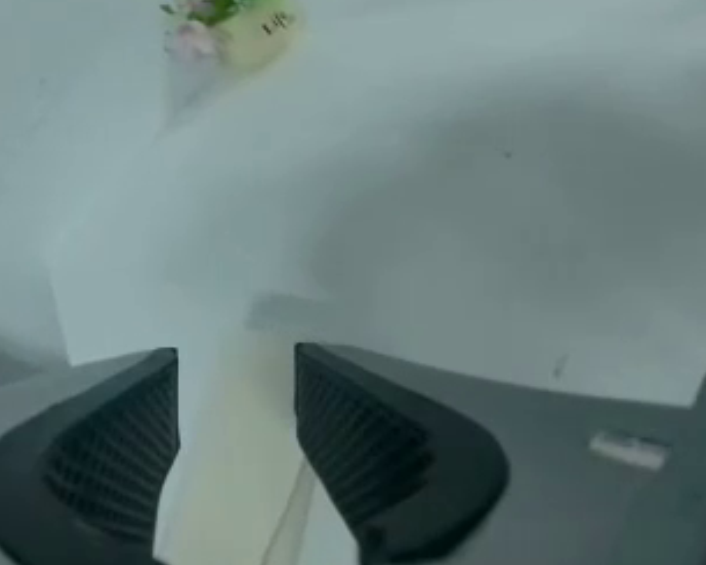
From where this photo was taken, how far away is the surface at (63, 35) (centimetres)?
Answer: Estimated at 25.7 cm.
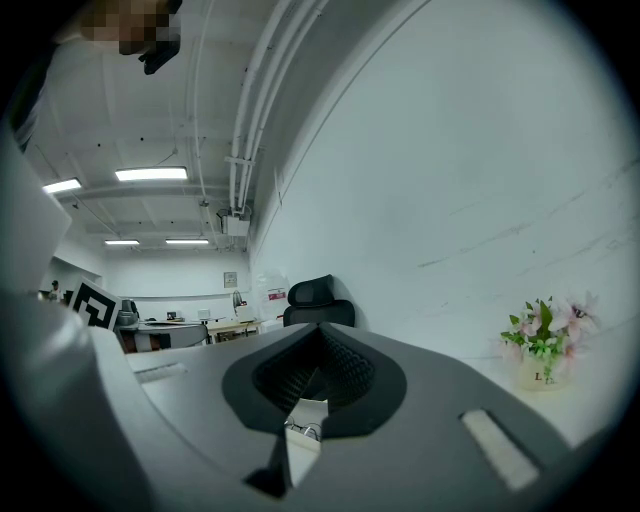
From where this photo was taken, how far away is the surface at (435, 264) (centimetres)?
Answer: Estimated at 39.3 cm.
